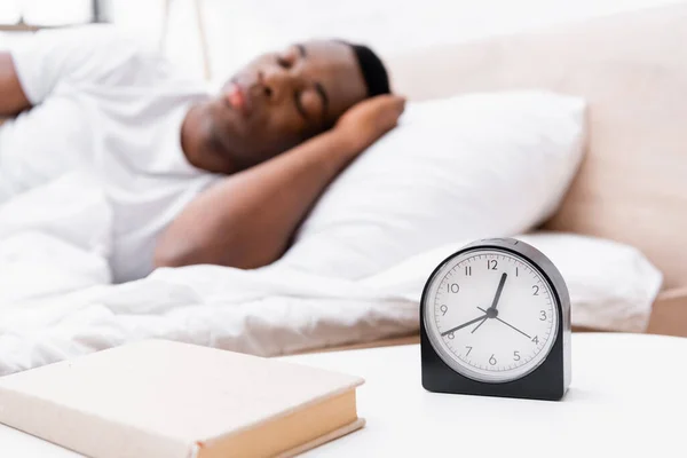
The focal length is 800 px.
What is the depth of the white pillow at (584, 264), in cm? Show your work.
Opposite edges: (367, 279), (649, 319)
Real size ~ 35.0 cm
Size in pixels = sqrt((649 - 367)**2 + (319 - 279)**2) = 285 px
Depth = focal length * real size / size in pixels = 800 * 35.0 / 285 = 98.2 cm
